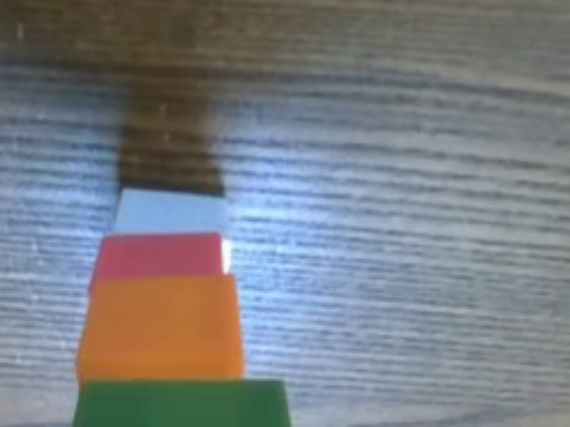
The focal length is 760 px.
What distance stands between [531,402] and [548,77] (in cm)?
9.3

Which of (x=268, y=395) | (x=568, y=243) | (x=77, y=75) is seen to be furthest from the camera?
(x=568, y=243)

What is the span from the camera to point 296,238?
19.3 cm

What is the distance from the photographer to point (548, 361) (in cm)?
21.6

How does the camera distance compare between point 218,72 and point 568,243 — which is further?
point 568,243

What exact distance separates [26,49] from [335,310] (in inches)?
3.97

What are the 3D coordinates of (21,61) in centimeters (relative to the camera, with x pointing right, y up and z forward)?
(-6.0, 3.5, 16.8)

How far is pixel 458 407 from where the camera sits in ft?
0.717

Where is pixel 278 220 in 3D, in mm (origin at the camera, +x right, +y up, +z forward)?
(-2, -2, 190)

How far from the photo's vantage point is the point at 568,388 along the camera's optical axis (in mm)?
220

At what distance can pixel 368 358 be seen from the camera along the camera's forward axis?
0.686 feet

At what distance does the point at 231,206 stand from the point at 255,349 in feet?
0.140

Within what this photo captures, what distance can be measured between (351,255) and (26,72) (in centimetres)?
9.1

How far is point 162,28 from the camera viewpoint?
170 mm

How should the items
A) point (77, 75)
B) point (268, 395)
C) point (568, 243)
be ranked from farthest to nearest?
point (568, 243), point (77, 75), point (268, 395)

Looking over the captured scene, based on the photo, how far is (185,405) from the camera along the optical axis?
88 mm

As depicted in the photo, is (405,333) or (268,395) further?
(405,333)

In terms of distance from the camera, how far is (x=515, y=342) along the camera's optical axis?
0.212 meters

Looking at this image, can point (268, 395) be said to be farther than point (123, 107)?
No

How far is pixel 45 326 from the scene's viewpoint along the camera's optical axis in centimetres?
19.3

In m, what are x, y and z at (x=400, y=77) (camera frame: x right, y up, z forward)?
(0.026, 0.031, 0.181)

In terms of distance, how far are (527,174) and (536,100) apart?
0.059 feet

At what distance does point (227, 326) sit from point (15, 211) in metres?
0.089
